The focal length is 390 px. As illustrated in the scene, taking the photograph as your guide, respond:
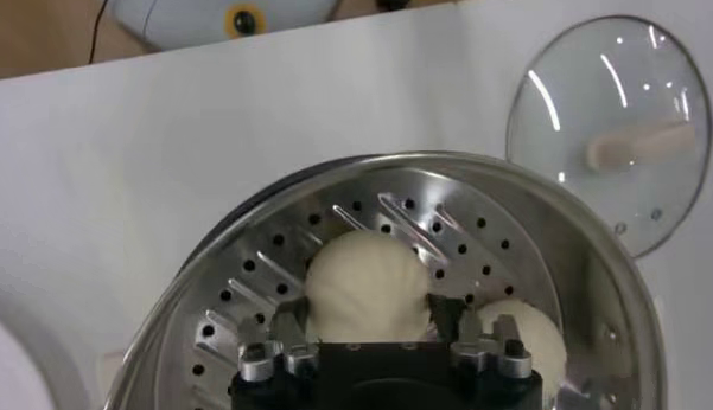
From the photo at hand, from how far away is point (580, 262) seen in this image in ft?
0.817

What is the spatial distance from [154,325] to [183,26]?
0.788 m

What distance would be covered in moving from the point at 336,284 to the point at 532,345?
5.15 inches

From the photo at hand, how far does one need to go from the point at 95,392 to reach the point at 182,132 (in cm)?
25.0

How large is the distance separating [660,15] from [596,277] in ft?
1.421

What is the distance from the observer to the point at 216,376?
0.233 metres

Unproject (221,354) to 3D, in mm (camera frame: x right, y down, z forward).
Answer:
(-83, 92, 239)

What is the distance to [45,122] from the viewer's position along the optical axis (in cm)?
33.5

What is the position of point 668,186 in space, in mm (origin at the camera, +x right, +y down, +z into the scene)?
(392, -23, 491)

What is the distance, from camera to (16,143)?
0.330m

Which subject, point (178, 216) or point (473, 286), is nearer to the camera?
point (473, 286)

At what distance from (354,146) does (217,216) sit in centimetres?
15.0

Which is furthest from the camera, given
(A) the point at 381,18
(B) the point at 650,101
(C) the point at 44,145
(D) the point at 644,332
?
(B) the point at 650,101

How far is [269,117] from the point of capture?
14.96 inches

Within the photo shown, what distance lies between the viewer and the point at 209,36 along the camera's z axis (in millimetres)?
813

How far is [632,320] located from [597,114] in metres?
0.319

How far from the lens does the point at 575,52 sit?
46.1 centimetres

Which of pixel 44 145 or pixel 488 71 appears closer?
pixel 44 145

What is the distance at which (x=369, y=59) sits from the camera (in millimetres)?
403

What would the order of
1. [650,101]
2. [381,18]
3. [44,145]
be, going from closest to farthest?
[44,145] < [381,18] < [650,101]

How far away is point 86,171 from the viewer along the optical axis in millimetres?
343

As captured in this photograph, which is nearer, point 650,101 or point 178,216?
point 178,216

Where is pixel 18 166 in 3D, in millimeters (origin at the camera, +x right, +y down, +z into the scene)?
(-286, -33, 330)
